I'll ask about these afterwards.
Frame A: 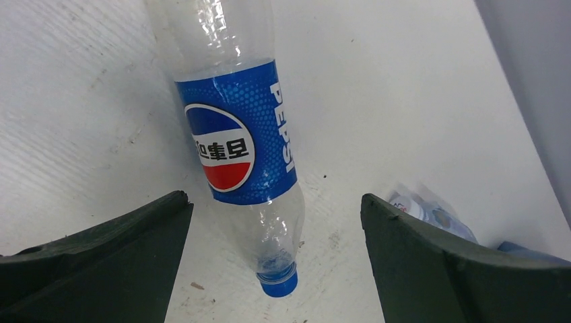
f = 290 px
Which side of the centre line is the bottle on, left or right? Right.
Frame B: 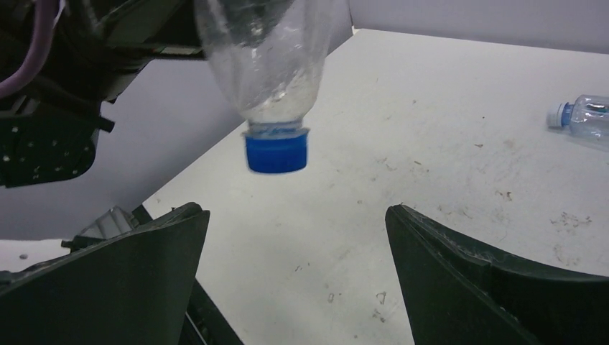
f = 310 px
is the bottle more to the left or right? Right.
